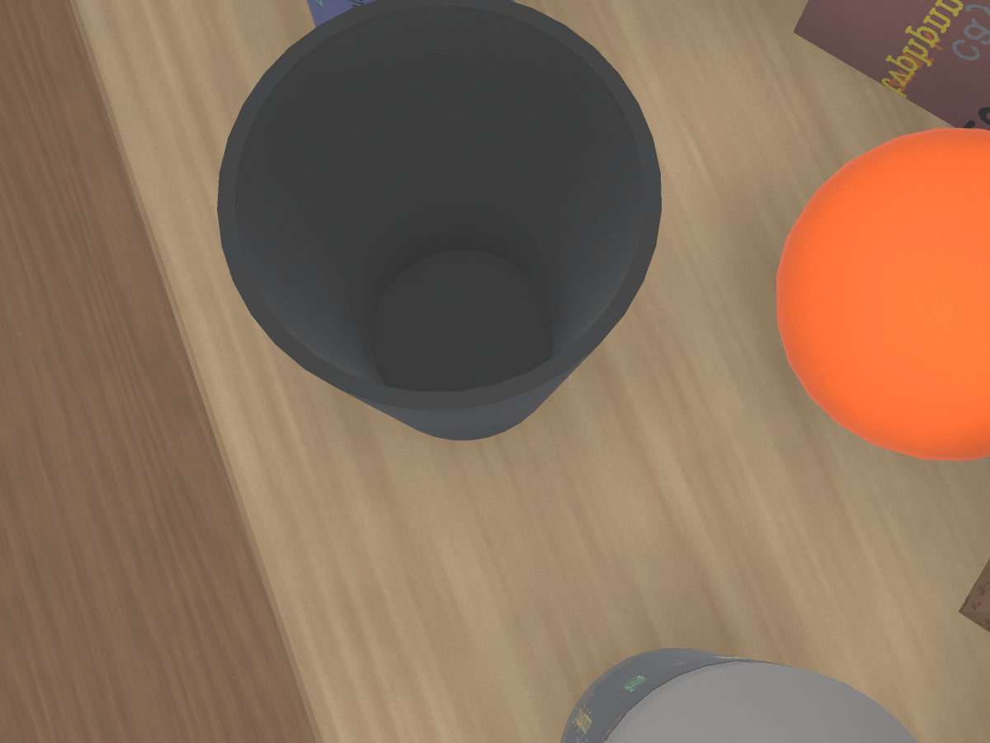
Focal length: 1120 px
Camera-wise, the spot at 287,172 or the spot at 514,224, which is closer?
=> The spot at 287,172.
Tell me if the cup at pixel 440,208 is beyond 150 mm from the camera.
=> Yep.
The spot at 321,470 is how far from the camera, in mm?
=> 288 mm.
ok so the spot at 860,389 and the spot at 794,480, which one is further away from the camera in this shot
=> The spot at 794,480.
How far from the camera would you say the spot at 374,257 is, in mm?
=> 275 mm.
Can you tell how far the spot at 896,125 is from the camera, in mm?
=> 306 mm.
